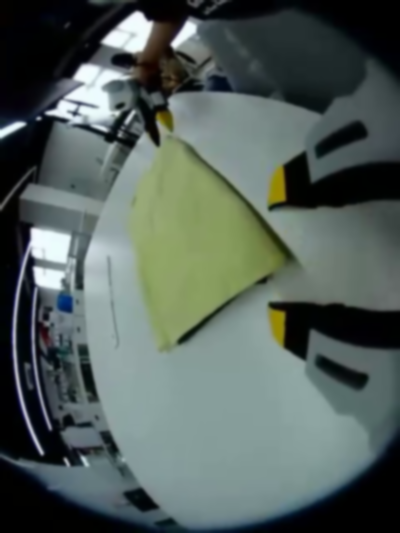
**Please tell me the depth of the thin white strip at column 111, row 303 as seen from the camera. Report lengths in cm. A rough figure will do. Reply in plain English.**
Roughly 45 centimeters.

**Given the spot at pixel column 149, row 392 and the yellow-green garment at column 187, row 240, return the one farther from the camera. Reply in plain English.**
That's the spot at pixel column 149, row 392.

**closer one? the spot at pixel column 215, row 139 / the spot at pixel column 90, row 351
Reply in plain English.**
The spot at pixel column 215, row 139, it seems.

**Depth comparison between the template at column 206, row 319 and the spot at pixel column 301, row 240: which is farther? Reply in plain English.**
The template at column 206, row 319 sits farther back.

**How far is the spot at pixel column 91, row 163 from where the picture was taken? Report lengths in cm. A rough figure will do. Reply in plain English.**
The spot at pixel column 91, row 163 sits about 370 centimeters away.

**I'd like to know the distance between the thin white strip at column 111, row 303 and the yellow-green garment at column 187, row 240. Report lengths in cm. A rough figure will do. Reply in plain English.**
Roughly 36 centimeters in a straight line.

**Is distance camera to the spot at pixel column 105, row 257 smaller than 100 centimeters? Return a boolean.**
true

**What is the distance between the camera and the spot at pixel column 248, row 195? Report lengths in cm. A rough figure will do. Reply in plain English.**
Roughly 17 centimeters from the viewpoint.

